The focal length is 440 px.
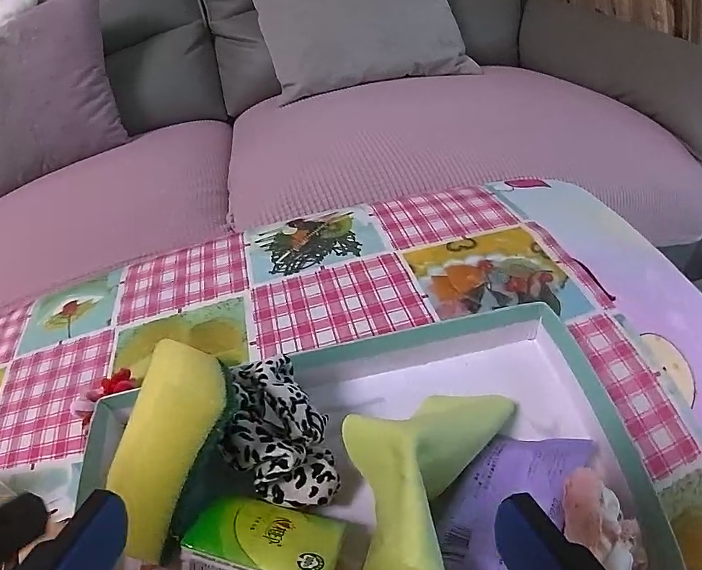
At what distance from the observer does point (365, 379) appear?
10.38 inches

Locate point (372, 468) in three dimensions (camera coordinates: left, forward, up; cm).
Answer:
(-0.9, 16.0, -7.0)

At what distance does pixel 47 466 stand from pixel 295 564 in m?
0.217

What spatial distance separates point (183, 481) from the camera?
0.529 feet

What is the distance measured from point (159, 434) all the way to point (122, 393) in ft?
0.355

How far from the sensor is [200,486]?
180 millimetres

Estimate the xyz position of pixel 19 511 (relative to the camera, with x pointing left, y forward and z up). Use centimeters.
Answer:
(12.1, 11.2, -7.8)

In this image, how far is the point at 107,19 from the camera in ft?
2.524

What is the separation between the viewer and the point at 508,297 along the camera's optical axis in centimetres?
30.8

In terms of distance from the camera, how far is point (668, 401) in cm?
22.0

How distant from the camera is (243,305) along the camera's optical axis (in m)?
0.343

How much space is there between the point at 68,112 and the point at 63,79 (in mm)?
72

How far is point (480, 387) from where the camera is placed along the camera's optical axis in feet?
0.819

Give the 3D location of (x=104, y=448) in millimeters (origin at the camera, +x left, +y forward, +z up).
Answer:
(152, 230, -97)

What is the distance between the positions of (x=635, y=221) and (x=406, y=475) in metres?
0.610

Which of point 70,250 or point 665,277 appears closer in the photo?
point 665,277

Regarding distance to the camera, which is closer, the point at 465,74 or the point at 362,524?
the point at 362,524

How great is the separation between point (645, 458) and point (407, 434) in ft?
0.529

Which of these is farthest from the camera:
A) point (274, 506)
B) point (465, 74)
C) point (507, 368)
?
point (465, 74)

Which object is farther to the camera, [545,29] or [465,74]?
[545,29]

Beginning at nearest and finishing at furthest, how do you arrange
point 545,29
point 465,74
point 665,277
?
point 665,277 < point 465,74 < point 545,29

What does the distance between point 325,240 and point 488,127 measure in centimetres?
35.2

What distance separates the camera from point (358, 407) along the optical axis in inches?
9.83
